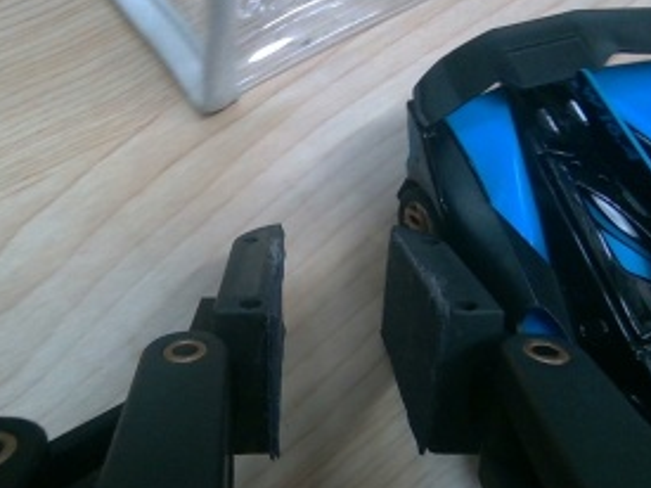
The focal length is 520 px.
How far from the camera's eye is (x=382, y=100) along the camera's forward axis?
5.34 inches

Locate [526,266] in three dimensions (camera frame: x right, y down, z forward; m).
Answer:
(0.032, 0.004, 0.084)

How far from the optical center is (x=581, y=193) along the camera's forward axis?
8.7 cm

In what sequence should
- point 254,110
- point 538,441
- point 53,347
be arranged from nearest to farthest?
point 538,441 → point 53,347 → point 254,110

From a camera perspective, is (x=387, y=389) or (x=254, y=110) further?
(x=254, y=110)

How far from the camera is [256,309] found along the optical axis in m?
0.072

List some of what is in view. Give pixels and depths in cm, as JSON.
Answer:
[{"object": "car", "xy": [604, 171], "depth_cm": 8.8}]

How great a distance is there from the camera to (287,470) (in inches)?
3.88

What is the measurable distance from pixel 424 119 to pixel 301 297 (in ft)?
0.148

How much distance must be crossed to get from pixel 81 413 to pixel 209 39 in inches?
3.76

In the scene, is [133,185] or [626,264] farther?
[133,185]

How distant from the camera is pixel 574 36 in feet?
0.299

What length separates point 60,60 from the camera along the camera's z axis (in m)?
0.133

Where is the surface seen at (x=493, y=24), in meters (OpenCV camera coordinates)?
(0.047, -0.062, 0.149)

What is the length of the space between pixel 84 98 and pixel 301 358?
87 mm

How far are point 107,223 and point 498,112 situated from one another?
86mm

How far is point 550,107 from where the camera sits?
9.0cm

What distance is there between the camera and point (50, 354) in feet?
0.339
